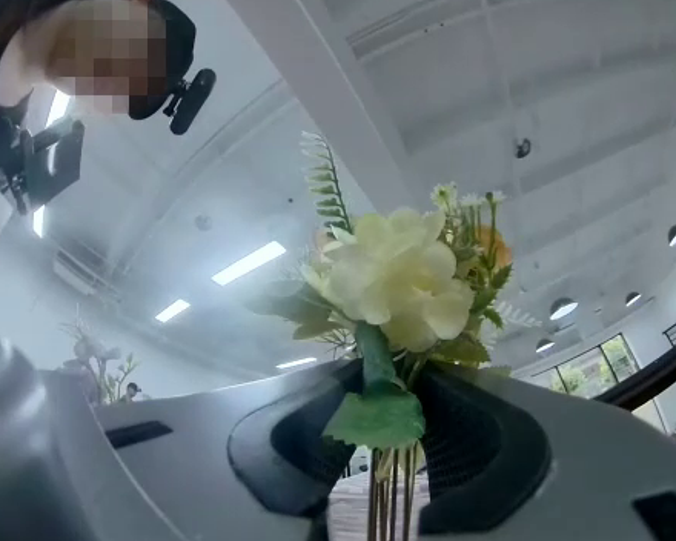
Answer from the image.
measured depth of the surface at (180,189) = 2.55 meters
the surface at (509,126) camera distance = 1.89 meters
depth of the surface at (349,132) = 0.96 meters
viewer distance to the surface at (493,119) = 1.85 meters
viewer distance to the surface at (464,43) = 1.33 meters
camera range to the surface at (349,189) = 2.72 meters
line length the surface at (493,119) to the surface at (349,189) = 1.90 meters
